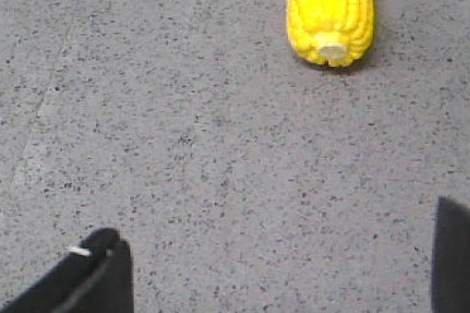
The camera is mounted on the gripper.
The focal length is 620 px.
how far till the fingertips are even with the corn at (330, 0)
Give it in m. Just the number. 0.25
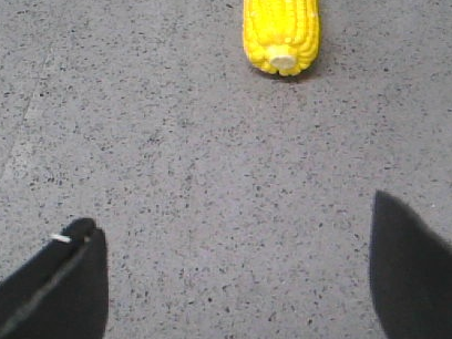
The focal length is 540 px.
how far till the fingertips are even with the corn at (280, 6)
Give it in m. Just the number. 0.26
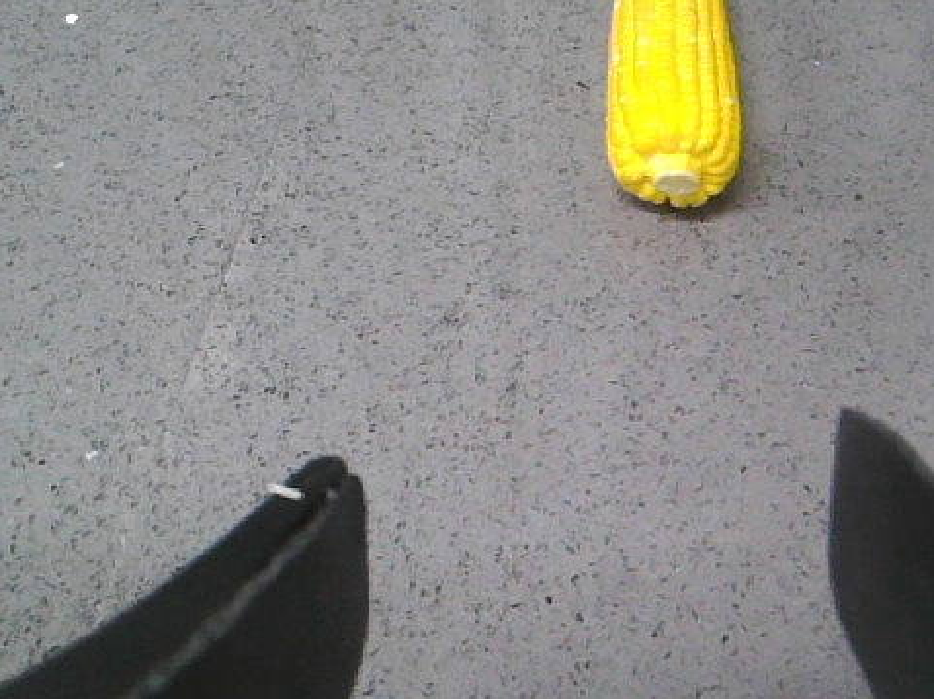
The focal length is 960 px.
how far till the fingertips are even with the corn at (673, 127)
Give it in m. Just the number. 0.24
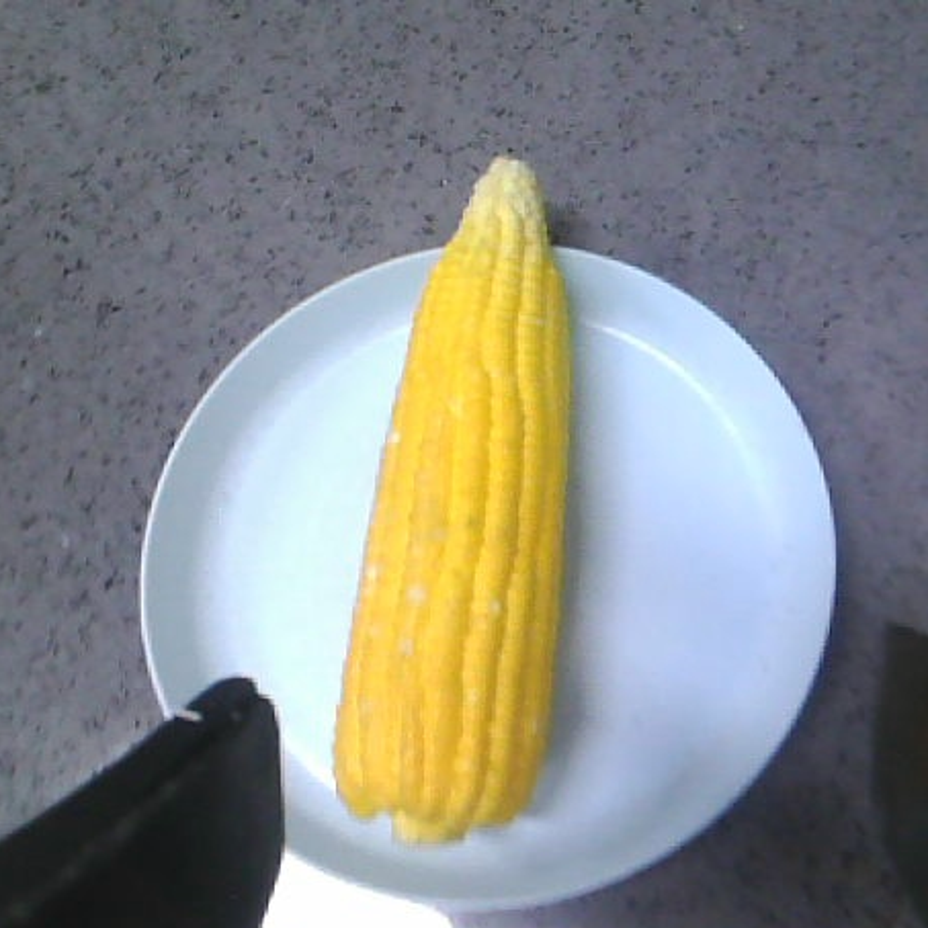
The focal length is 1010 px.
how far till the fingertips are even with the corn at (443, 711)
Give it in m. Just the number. 0.10
